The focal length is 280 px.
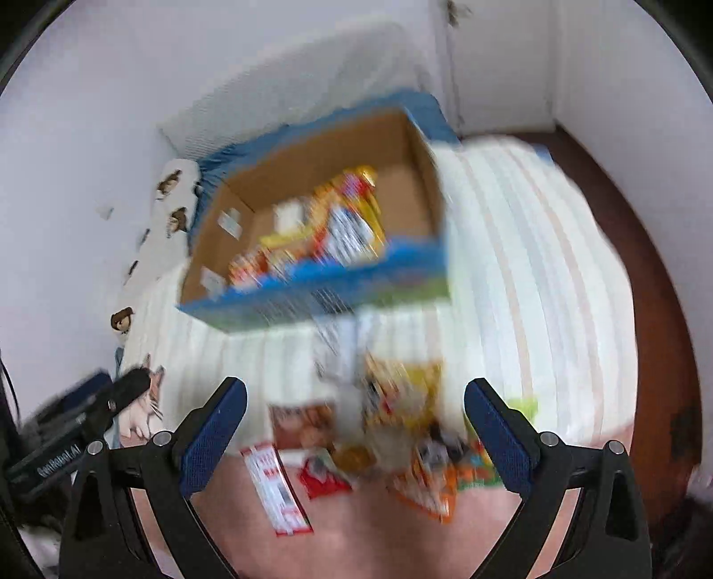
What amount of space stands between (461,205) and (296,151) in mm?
257

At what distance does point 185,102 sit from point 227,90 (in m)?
0.277

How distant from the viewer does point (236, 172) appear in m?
0.399

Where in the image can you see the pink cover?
[358, 538]

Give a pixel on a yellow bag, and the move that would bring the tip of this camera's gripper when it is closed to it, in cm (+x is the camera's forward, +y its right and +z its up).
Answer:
(415, 386), offset (12.6, 5.6, -4.7)

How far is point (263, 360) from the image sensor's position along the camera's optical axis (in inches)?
13.20

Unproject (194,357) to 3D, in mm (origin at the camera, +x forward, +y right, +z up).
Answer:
(374, -256, -90)

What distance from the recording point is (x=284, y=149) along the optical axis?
0.369 metres

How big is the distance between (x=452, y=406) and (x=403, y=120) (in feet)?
1.185

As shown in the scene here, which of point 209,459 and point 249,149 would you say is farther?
point 249,149

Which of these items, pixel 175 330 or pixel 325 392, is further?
pixel 175 330

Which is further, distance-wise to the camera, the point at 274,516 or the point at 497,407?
the point at 274,516

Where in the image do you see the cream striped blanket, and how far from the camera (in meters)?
[526,275], 0.245 meters

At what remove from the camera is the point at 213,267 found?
37.1 centimetres

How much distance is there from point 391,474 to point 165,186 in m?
1.558

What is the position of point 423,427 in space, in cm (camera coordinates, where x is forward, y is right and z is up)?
(23.7, 6.3, -12.0)

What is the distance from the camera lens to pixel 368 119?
324 millimetres

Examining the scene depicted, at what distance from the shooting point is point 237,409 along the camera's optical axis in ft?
0.309

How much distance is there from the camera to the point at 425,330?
10.77 inches

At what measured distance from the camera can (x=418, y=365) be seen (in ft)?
0.863
